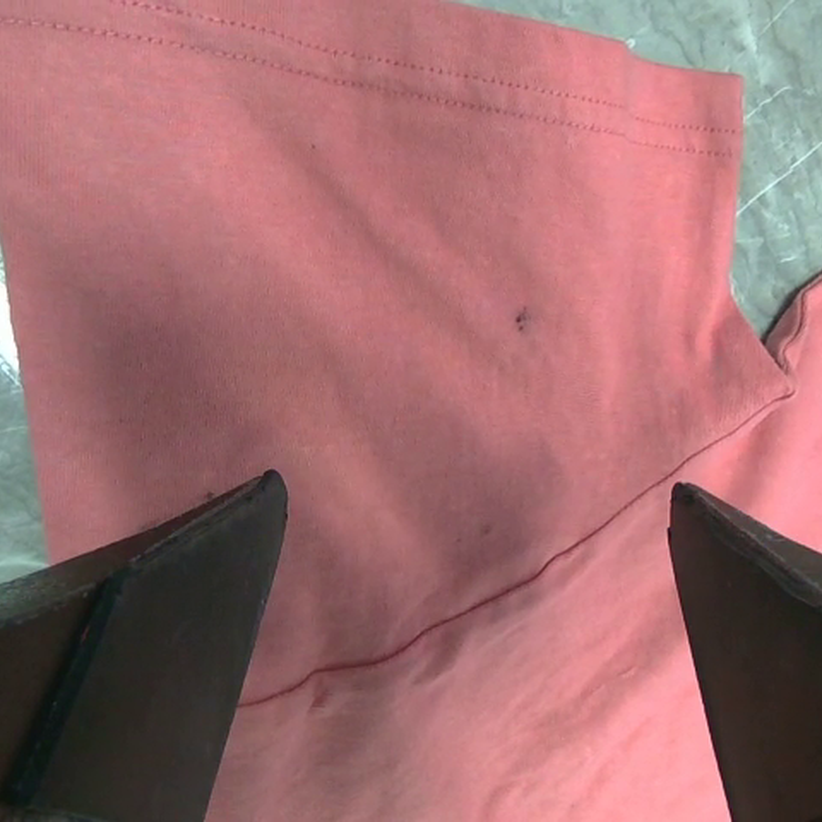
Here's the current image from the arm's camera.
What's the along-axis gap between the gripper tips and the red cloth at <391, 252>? 5.6 centimeters.
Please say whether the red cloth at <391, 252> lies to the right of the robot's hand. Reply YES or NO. NO.
